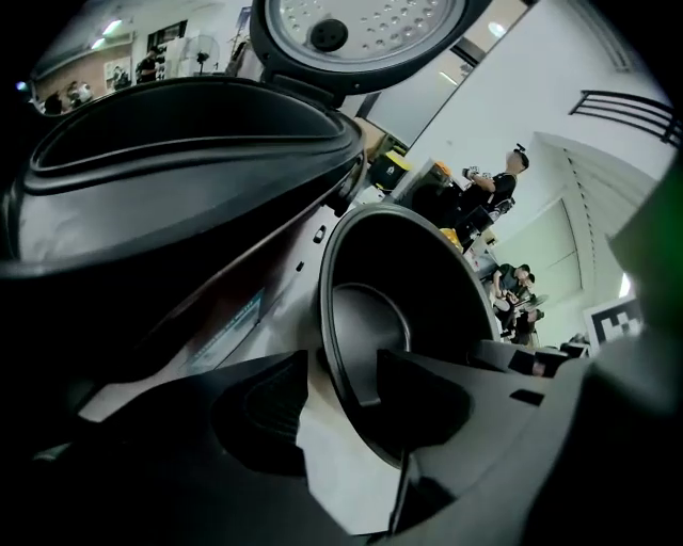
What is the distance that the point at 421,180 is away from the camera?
1680 millimetres

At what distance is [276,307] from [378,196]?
1962 mm

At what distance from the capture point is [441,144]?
5.794 ft

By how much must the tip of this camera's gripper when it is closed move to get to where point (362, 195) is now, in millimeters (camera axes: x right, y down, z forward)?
(228, -968, 1692)

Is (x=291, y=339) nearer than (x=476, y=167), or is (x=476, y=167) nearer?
(x=291, y=339)

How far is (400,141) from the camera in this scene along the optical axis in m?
2.124

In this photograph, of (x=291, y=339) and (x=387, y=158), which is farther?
(x=387, y=158)

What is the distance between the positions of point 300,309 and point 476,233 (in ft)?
0.904

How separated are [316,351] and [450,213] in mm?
1854

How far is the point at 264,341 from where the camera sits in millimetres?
179

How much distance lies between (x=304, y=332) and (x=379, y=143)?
2.829 meters

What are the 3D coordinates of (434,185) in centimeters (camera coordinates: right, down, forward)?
(111.5, -105.7, 164.9)

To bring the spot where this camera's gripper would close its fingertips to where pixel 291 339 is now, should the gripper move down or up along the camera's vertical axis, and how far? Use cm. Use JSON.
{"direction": "down", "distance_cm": 3.4}

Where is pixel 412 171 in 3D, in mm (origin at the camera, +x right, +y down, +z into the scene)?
(1115, -1617, 2203)

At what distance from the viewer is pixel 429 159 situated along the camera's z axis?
1.839m

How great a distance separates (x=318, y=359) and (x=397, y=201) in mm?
2508

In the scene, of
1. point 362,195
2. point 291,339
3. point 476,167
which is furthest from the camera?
point 362,195

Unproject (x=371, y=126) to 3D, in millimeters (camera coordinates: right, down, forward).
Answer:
(438, -2175, 1887)

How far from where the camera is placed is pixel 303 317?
21.5 centimetres

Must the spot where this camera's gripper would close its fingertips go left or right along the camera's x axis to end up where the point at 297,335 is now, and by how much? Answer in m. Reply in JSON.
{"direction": "left", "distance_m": 0.067}

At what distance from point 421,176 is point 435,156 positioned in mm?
722

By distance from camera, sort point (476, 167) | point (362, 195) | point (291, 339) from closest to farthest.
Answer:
point (291, 339), point (476, 167), point (362, 195)

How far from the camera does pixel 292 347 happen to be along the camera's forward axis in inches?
7.46

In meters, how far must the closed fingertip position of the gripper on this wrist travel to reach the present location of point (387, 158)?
2.541

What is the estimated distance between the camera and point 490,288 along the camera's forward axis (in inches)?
79.84

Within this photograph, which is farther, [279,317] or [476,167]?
[476,167]

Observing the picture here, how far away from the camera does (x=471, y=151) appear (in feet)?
5.346
